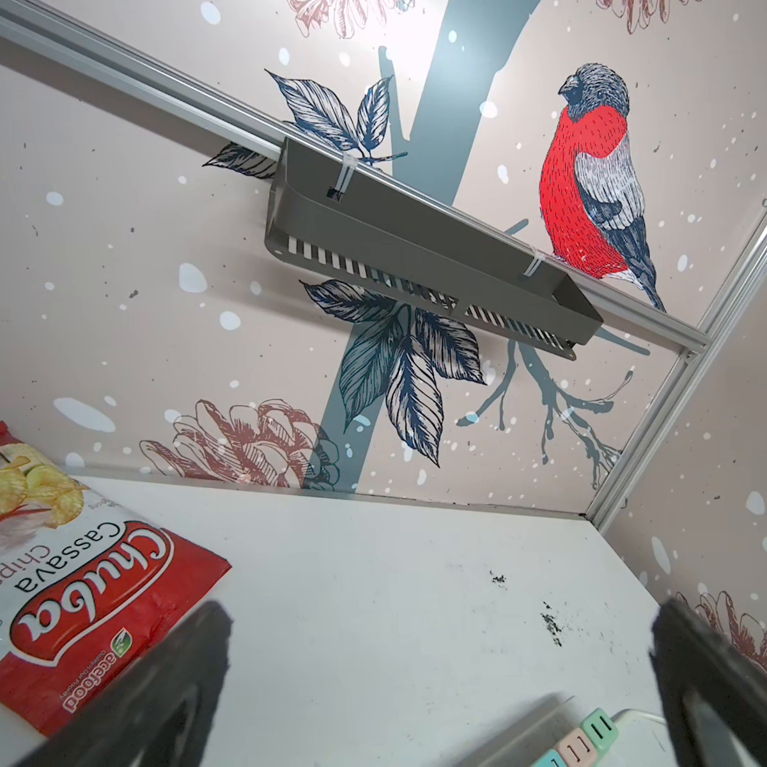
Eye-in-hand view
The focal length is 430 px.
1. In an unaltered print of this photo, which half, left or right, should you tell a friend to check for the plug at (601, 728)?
Right.
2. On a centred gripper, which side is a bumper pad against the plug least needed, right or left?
Left.
